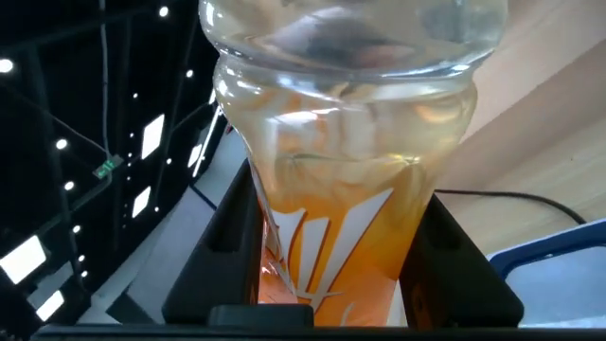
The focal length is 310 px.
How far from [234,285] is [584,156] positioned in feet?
1.16

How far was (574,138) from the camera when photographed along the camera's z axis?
309 mm

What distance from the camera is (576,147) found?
0.30m

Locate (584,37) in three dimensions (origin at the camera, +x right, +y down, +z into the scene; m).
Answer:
(0.329, -0.152, 0.354)

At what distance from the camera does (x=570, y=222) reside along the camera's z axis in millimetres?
255

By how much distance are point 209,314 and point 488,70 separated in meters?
0.49

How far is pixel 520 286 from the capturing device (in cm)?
18.7

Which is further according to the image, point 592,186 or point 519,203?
point 519,203

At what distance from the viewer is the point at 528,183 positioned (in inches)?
12.82

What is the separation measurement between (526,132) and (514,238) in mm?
158

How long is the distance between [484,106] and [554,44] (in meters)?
0.11

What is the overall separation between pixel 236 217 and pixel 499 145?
436mm

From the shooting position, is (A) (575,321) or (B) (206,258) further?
(A) (575,321)

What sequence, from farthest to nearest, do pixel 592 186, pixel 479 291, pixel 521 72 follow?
pixel 521 72 → pixel 592 186 → pixel 479 291

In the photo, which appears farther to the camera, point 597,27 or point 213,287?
point 597,27

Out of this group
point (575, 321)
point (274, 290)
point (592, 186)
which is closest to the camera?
point (274, 290)

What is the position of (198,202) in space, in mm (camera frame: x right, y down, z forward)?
(-249, 81, 759)

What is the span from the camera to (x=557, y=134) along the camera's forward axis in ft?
1.09

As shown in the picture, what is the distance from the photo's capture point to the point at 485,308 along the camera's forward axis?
65mm

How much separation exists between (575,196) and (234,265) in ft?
1.06

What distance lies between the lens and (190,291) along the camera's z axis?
2.68 inches

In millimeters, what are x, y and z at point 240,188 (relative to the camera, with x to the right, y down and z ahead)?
(-19, 6, 98)

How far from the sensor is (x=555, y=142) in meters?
0.33
